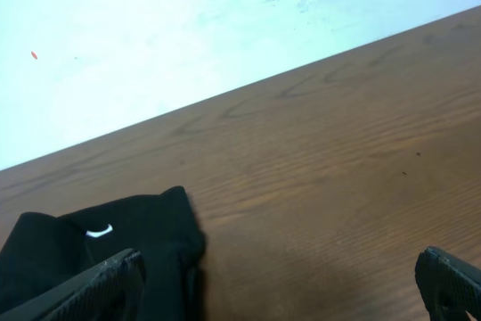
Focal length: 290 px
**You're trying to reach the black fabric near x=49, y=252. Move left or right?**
left

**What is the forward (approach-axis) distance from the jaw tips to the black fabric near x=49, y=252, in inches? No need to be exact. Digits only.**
5

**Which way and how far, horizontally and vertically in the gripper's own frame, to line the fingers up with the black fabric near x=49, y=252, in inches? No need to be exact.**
left by 8; down by 5

